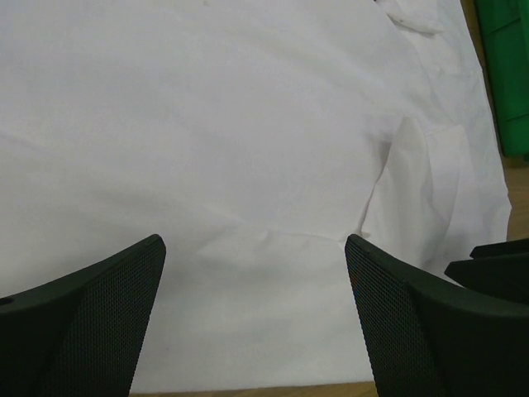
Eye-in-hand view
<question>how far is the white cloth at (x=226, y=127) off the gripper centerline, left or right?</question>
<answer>2.3 centimeters left, roughly.</answer>
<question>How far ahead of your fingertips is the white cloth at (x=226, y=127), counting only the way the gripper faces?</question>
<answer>11.2 centimeters from the fingertips.</answer>
